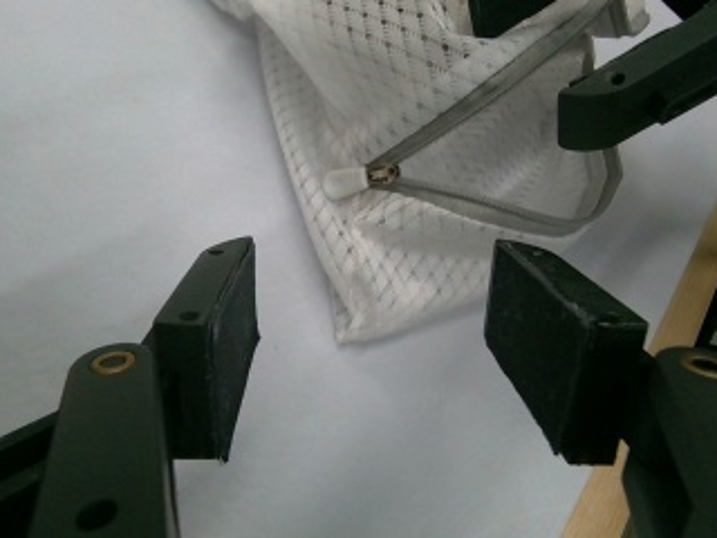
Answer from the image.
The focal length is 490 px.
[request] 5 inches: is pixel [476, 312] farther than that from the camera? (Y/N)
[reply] Y
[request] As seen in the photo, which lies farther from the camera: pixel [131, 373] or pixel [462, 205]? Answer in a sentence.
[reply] Of pixel [131, 373] and pixel [462, 205], the one farther from the camera is pixel [462, 205].
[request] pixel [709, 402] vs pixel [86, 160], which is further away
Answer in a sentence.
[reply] Comparing pixel [86, 160] and pixel [709, 402], the more distant object is pixel [86, 160].
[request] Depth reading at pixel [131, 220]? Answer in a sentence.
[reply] Pixel [131, 220] sits 6 inches from the camera.
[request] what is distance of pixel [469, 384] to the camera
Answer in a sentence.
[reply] The estimated depth of pixel [469, 384] from the camera is 7 inches.
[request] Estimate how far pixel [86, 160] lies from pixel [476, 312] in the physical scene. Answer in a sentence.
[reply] The segment joining pixel [476, 312] and pixel [86, 160] has a length of 6 inches.
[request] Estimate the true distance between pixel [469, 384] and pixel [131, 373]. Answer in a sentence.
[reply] The real-world distance between pixel [469, 384] and pixel [131, 373] is approximately 5 inches.
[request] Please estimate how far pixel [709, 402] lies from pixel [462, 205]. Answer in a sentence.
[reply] The distance of pixel [709, 402] from pixel [462, 205] is about 4 inches.
